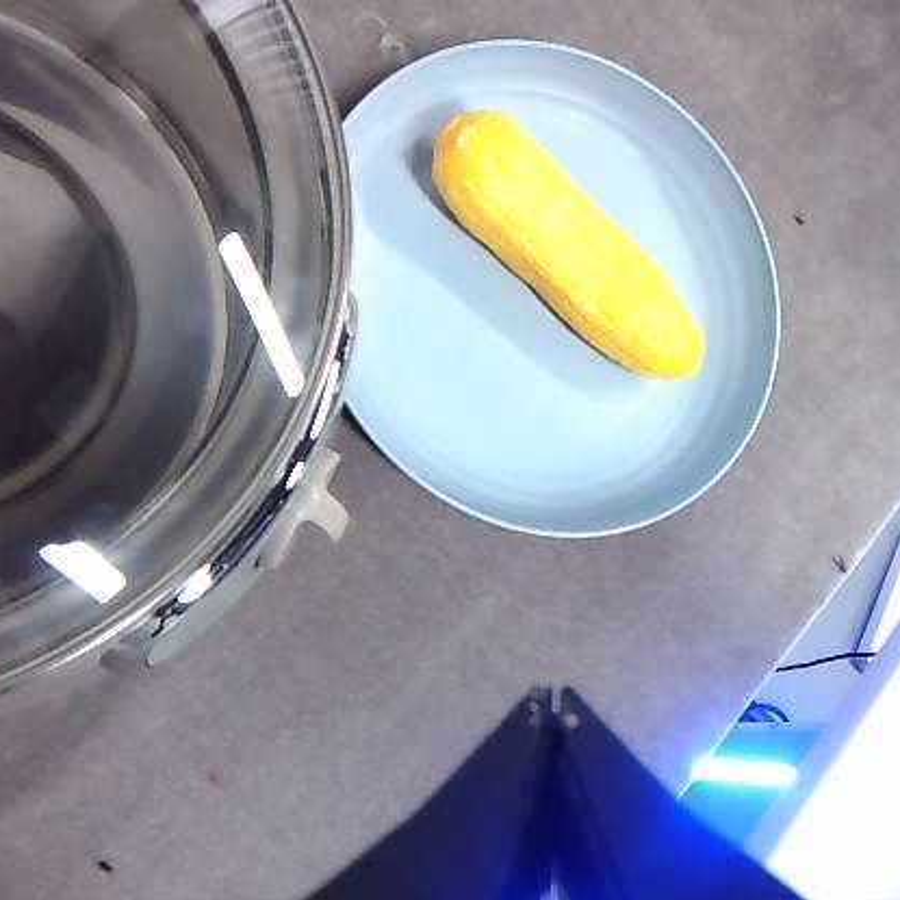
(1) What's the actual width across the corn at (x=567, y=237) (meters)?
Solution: around 0.043 m
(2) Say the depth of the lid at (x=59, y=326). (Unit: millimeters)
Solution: around 324 mm
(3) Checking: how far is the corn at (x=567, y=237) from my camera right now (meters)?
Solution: around 0.385 m
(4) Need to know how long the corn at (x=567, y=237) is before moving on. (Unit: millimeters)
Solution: around 136 mm
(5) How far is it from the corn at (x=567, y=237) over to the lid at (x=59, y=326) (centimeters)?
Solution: around 18.4 cm
